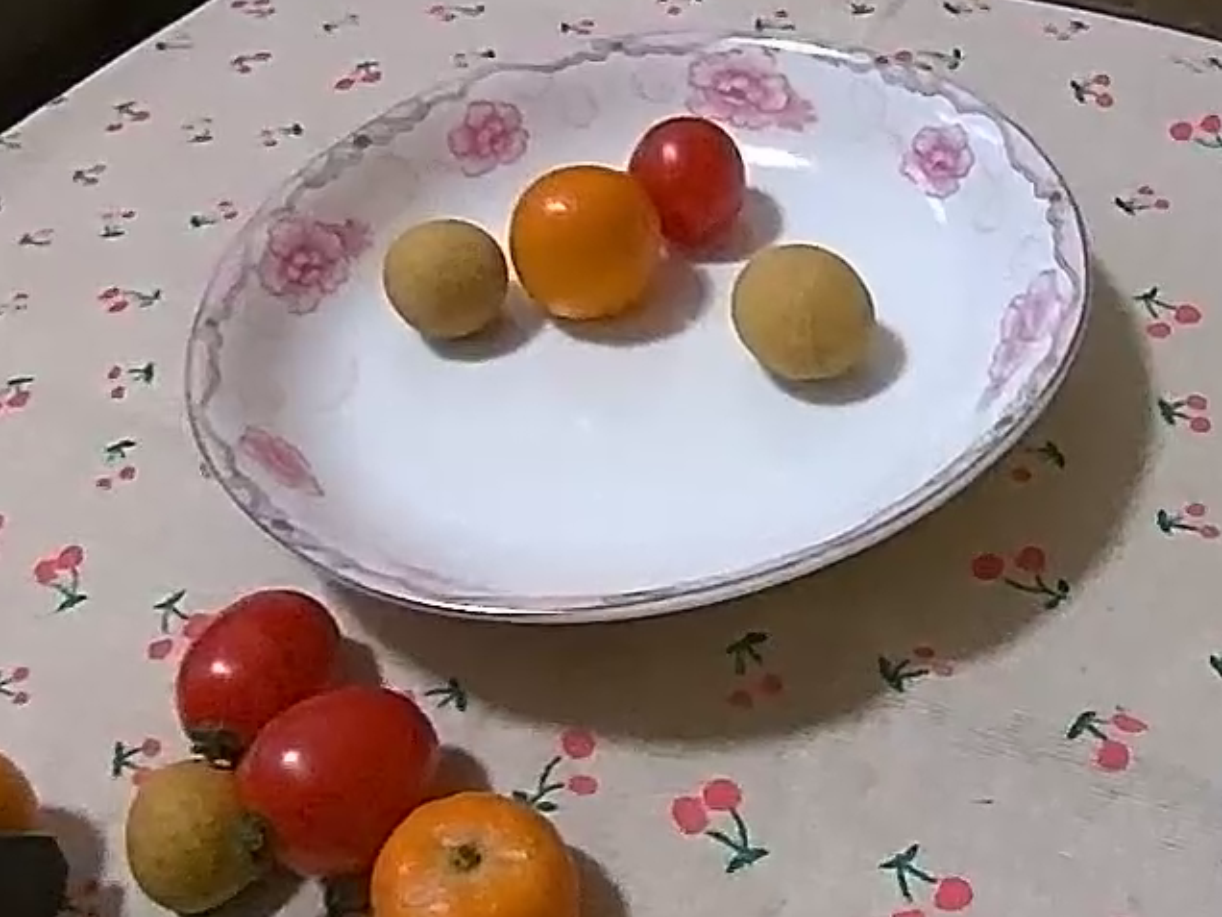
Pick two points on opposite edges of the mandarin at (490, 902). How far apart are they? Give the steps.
Physical size ≈ 3.4 cm
Edge pixels: (369, 902), (583, 902)
Size in the image = 583 - 369 = 214 px
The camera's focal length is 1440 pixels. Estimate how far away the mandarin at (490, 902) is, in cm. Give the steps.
Distance = focal length × physical size / size in the image = 1440 × 3.4 / 214 = 22.9 cm
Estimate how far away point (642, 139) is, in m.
0.311
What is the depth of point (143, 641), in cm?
27.2
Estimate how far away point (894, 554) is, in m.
0.271
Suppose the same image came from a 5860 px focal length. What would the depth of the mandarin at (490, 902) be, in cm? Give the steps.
Distance = focal length × physical size / size in the image = 5860 × 3.4 / 214 = 93.1 cm
